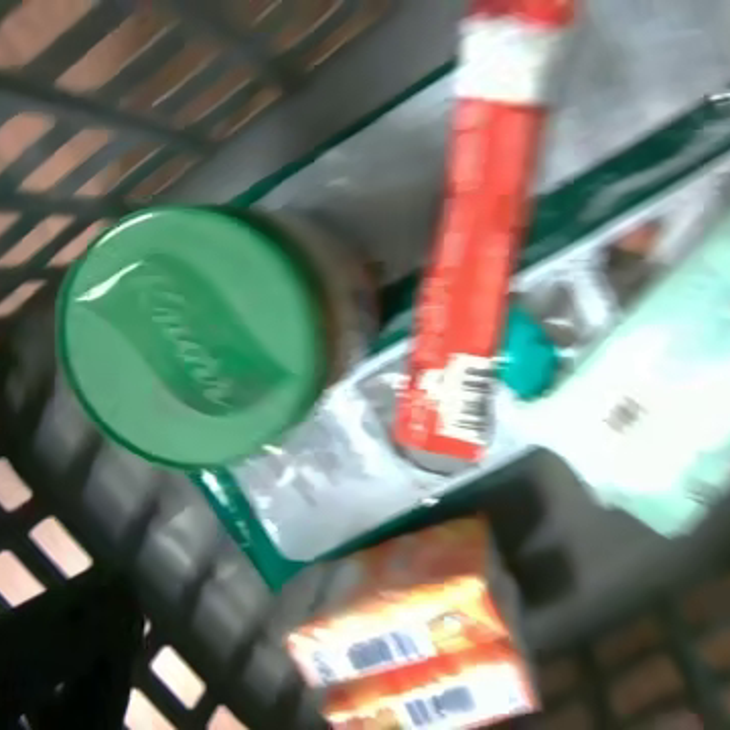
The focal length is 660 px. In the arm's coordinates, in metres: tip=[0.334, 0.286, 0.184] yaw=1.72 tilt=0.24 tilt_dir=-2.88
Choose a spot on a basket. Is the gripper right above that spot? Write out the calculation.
Basket: at (9, 132)
Spot straight below the gripper: (458, 372)
Error right in the picture ≈ -0.100 m
Error up in the picture ≈ 0.073 m
Picture right, in the arm's axes = (cos(yaw), sin(yaw)) = (cos(1.72), sin(1.72)) = (-0.149, 0.989)
Picture up, in the arm's axes = (-sin(yaw), cos(yaw)) = (-0.989, -0.149)
Move = error right · picture right + error up · picture up = -0.100 · (-0.149, 0.989) + 0.073 · (-0.989, -0.149) = (-0.057, -0.110) m
Goal = tip + move = (0.334, 0.286) + (-0.057, -0.110) = (0.277, 0.176) m
Length of the move = √((-0.057)² + (-0.110)²) = 0.124 m
Lined up (within 0.02 m)? 0.124 ≥ 0.02, so no
